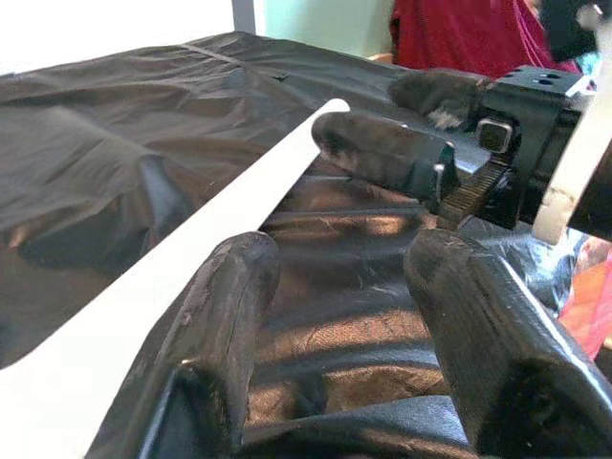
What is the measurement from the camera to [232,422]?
6.6 cm

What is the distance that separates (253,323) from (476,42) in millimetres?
946

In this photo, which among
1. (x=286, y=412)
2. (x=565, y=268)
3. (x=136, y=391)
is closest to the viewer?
(x=136, y=391)

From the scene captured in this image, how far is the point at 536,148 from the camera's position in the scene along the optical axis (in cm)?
14.6

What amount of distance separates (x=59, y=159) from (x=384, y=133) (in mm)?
288

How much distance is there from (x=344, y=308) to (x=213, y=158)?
190mm

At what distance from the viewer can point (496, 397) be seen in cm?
6.2

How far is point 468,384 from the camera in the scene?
0.231ft

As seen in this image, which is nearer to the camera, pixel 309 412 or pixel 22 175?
pixel 309 412

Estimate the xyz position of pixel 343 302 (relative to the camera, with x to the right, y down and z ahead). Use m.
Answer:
(0.018, 0.039, 0.207)

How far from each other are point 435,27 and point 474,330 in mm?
943

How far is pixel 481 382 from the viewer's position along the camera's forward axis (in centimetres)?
6.6

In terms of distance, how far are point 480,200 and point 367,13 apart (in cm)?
84.9

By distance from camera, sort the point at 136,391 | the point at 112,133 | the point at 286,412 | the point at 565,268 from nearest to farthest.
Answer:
the point at 136,391
the point at 286,412
the point at 565,268
the point at 112,133

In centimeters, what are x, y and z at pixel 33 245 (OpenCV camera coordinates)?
(-16.5, 0.9, 23.2)

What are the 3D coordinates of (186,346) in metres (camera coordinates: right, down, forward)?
(-0.019, 0.018, 0.060)

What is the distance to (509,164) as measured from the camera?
0.511ft

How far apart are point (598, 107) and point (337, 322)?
13.7cm

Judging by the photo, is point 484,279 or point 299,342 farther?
point 299,342

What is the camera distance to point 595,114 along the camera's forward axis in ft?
0.388

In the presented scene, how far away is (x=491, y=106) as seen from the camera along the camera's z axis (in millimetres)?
160

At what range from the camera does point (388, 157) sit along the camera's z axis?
163mm
